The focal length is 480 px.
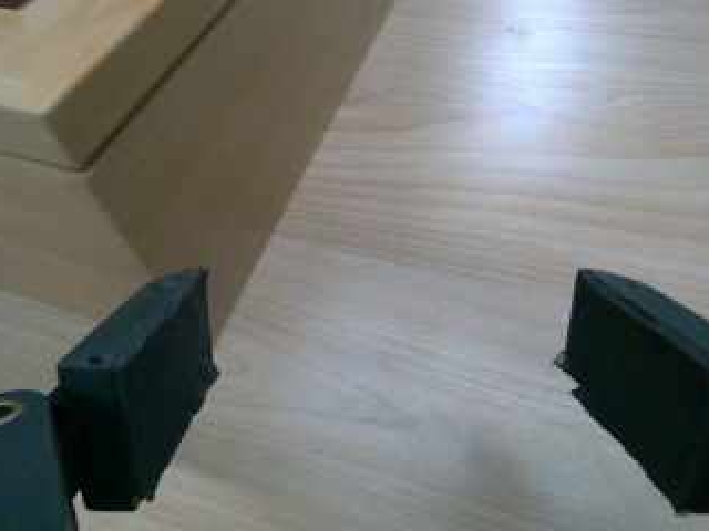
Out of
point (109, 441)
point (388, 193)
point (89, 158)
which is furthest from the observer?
point (388, 193)

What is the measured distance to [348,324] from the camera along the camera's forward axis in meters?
0.147

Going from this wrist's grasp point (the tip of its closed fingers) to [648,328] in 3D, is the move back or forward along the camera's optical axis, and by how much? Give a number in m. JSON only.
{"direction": "back", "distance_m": 0.040}

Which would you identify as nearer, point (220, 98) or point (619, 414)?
point (619, 414)

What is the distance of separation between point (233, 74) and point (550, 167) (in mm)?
120

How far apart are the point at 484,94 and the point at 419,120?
0.107 feet

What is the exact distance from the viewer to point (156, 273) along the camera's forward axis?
0.096 meters

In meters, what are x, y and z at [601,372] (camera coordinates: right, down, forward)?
(0.043, 0.019, 0.084)

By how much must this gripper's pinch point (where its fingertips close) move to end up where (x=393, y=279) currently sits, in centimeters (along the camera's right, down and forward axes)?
(0.5, -0.2, 4.3)

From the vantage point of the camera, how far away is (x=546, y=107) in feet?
0.655

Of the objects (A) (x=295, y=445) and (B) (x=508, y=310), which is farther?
(B) (x=508, y=310)

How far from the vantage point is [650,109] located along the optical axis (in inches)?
7.74

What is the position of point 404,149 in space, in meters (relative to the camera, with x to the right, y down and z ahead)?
(0.019, -0.045, 0.188)

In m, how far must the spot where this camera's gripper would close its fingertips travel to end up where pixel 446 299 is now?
0.044

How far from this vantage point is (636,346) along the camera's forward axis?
0.075m

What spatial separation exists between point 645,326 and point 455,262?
87 millimetres

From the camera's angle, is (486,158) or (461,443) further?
(486,158)

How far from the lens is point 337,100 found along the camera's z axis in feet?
0.661

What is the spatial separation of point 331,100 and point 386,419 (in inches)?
4.99

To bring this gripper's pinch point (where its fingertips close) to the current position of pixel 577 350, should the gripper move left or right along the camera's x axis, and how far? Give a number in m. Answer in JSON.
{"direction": "right", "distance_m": 0.034}

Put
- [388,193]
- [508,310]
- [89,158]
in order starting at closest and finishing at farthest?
[89,158] → [508,310] → [388,193]

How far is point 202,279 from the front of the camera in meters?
0.084

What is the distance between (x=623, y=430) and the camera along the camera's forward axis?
0.079m

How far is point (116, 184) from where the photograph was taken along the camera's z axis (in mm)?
92

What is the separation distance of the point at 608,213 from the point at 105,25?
15.8 cm

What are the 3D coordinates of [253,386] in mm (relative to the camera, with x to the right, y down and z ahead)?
(-29, 34, 137)
